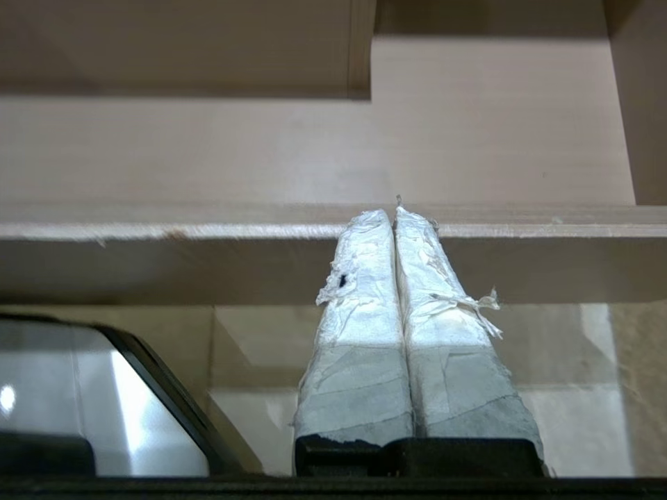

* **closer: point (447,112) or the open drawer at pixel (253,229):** The open drawer at pixel (253,229).
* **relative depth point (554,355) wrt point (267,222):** 0.43 m.
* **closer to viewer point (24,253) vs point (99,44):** Point (24,253).
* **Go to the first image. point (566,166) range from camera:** 0.41 m.
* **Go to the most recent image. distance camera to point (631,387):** 0.58 m.
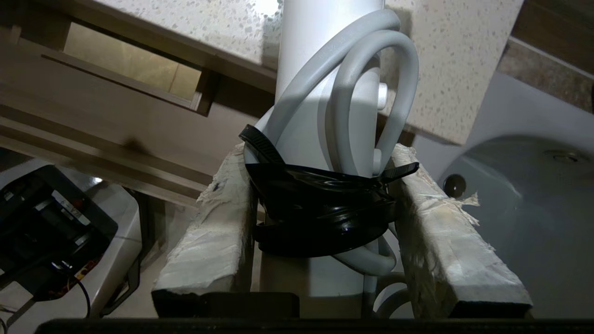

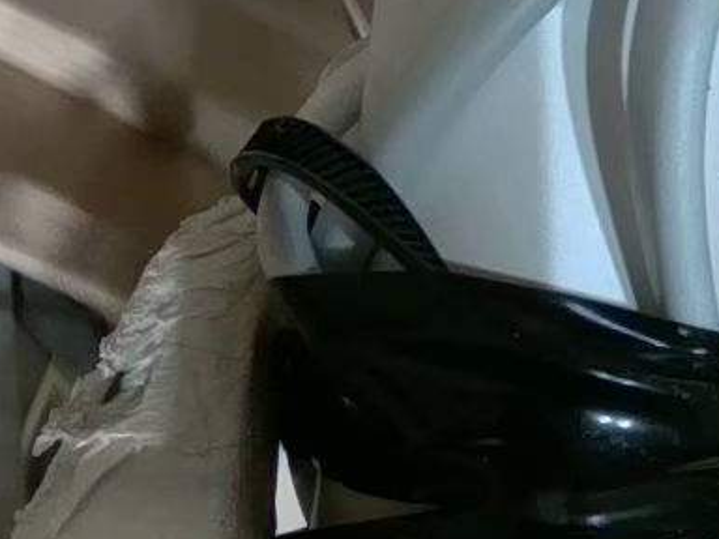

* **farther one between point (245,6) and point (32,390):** Point (32,390).
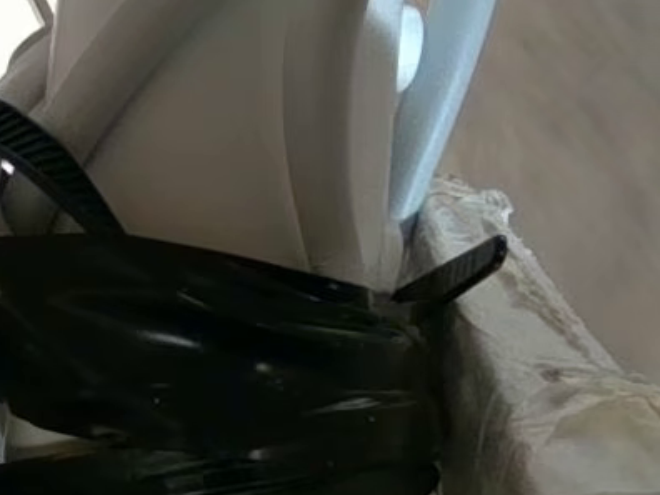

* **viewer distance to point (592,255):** 0.50 m.
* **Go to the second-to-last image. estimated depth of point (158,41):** 0.49 m.
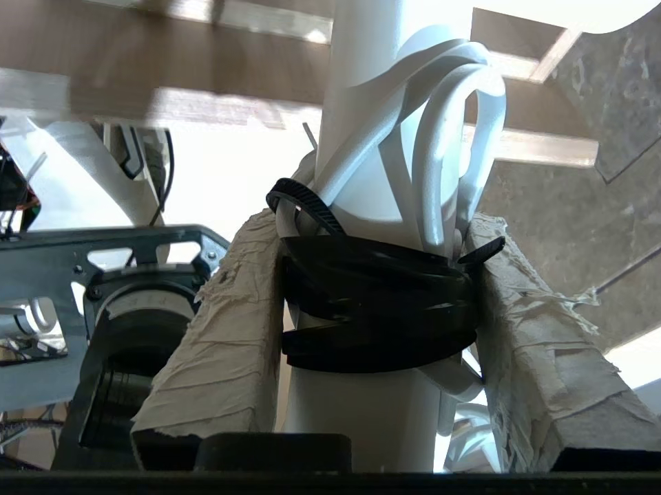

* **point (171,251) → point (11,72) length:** 0.16 m.
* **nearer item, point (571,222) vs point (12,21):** Point (12,21).
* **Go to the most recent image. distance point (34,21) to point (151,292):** 0.18 m.
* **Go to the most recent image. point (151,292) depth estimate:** 0.32 m.
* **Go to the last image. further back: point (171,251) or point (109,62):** Point (171,251).
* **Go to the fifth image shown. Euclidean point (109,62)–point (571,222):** 0.46 m.
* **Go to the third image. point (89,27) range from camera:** 0.48 m.
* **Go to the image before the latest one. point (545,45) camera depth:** 0.51 m.
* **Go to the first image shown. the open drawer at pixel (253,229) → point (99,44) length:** 0.29 m.
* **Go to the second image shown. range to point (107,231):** 0.85 m.
